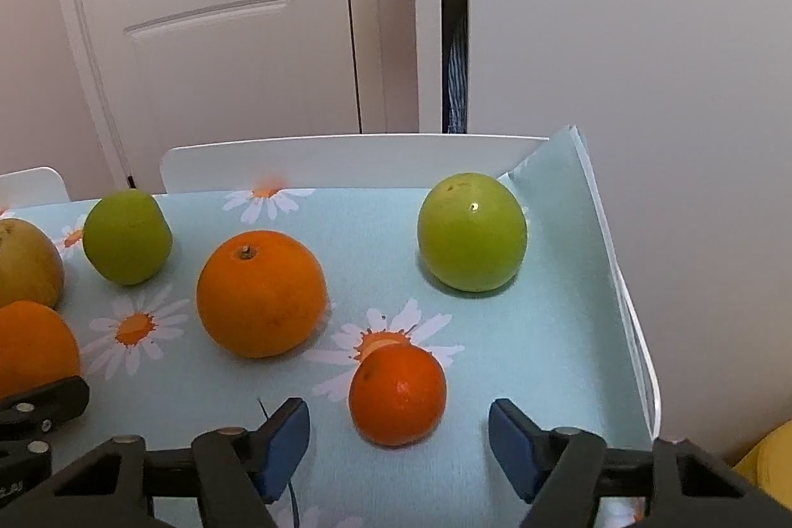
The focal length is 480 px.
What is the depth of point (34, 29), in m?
0.836
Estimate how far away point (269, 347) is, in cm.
19.4
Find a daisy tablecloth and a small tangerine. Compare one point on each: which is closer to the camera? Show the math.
Daisy tablecloth: pixel (550, 343), depth ≈ 20.1 cm
Small tangerine: pixel (397, 393), depth ≈ 15.6 cm
Compare the depths: 15.6 < 20.1
Closer to the camera: small tangerine
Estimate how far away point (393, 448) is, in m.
0.173
